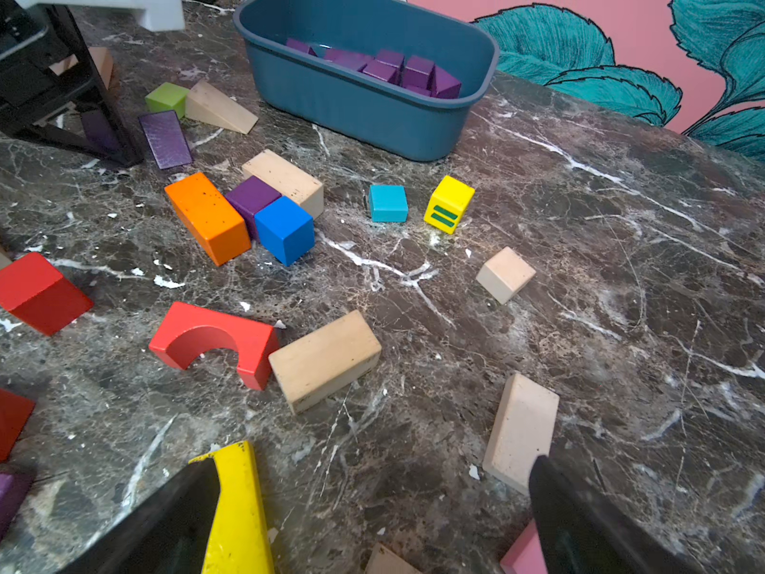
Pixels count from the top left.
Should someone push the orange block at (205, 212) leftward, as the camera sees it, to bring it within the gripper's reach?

No.

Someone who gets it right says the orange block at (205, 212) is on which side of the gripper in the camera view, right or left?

Left.

